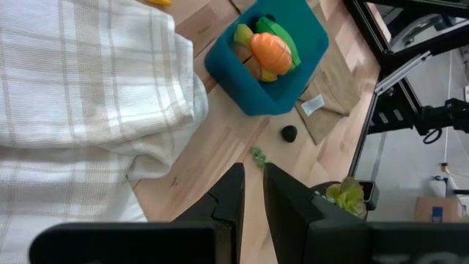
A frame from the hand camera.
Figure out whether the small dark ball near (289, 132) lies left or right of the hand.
right
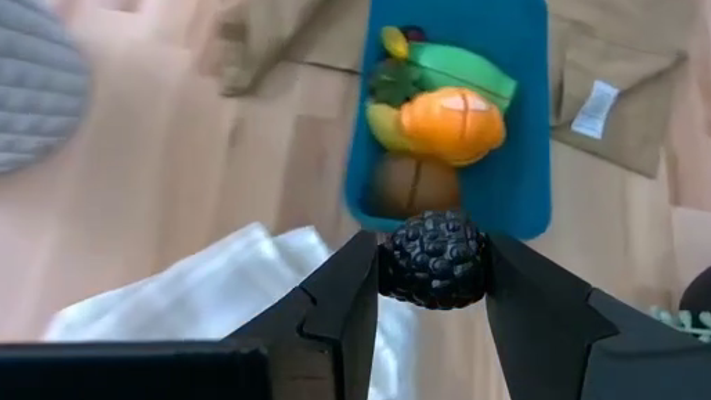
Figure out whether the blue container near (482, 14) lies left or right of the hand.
right
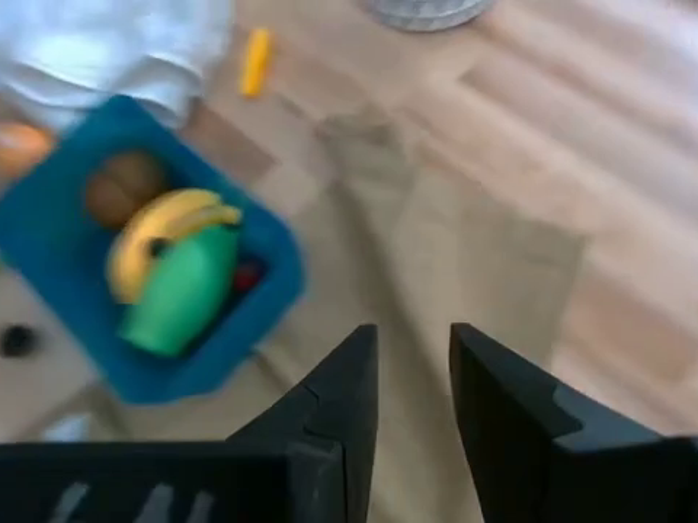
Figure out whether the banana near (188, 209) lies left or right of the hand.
left
